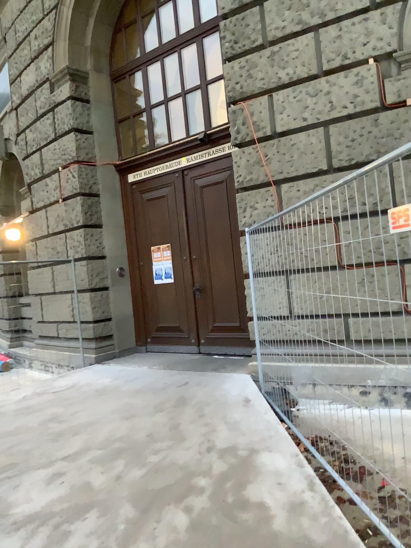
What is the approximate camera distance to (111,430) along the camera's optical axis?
4.00m

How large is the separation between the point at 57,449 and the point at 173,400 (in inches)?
51.6

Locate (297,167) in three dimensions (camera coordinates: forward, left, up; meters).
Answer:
(4.92, -1.01, 1.09)

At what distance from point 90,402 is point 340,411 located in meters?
3.01

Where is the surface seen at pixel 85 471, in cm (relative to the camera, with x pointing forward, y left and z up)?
(325, 85, -145)

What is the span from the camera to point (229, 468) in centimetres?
310

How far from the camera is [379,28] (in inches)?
177

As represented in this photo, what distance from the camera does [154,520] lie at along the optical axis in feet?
8.38

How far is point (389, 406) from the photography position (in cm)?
221

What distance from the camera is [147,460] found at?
3340mm

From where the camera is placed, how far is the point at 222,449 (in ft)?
11.2

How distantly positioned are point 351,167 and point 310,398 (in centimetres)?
250

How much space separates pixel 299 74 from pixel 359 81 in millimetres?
661

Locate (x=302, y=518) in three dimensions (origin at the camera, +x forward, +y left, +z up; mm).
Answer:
(2480, -531, -1364)

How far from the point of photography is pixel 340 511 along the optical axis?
9.22ft

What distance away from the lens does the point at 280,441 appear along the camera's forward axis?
3443 millimetres
